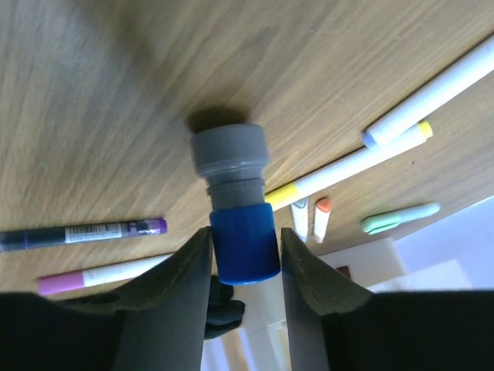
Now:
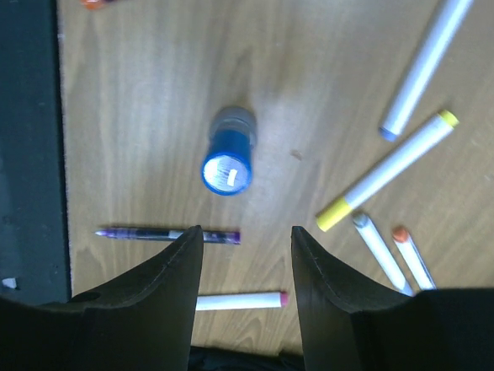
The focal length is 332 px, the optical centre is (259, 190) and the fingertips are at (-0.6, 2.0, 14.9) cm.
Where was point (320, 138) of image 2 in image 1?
[301, 136]
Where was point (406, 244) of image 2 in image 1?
[325, 211]
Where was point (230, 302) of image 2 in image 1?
[133, 267]
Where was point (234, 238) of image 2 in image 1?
[160, 227]
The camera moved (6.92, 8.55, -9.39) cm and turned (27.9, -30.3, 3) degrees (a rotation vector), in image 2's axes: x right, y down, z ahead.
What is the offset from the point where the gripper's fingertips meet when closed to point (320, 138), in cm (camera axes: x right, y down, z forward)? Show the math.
In image 1: (301, 136)
Lens distortion: small
With the camera's turn undone = (301, 136) rotated by (-27.9, 30.3, -3) degrees = (526, 305)
Shift in x = 526 - 320 = 206 px
Pixels from centre = 526 - 259 = 267 px
Depth = (focal length * move right - pixels from centre * move ahead) / shift = (332 * 6.92 - 267 * (-9.39)) / 206 = (2297.44 - (-2507.13)) / 206 = 4804.57 / 206 = 23.3 cm
Right of the camera = (x - centre x) * depth / focal length = (320 - 259) * 23.3 / 332 = 4.3 cm
Down from the camera = (y - centre y) * depth / focal length = (138 - 190) * 23.3 / 332 = -3.6 cm
From the fingertips = (right, down, depth) - fingertips = (4.3, -3.6, 23.3) - (-0.6, 2.0, 14.9) = (4.9, -5.6, 8.4) cm
Is that point where the fingertips would close? no
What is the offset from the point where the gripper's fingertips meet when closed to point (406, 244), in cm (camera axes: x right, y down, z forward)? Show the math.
In image 1: (325, 211)
Lens distortion: small
With the camera's turn undone = (325, 211) rotated by (-27.9, 30.3, -3) degrees = (609, 430)
Shift in x = 609 - 406 = 203 px
Pixels from centre = 609 - 259 = 350 px
Depth = (focal length * move right - pixels from centre * move ahead) / shift = (332 * 6.92 - 350 * (-9.39)) / 203 = (2297.44 - (-3286.5)) / 203 = 5583.94 / 203 = 27.5 cm
Right of the camera = (x - centre x) * depth / focal length = (406 - 259) * 27.5 / 332 = 12.2 cm
Down from the camera = (y - centre y) * depth / focal length = (244 - 190) * 27.5 / 332 = 4.5 cm
From the fingertips = (right, down, depth) - fingertips = (12.2, 4.5, 27.5) - (-0.6, 2.0, 14.9) = (12.8, 2.5, 12.6) cm
Is that point where the fingertips would close? no
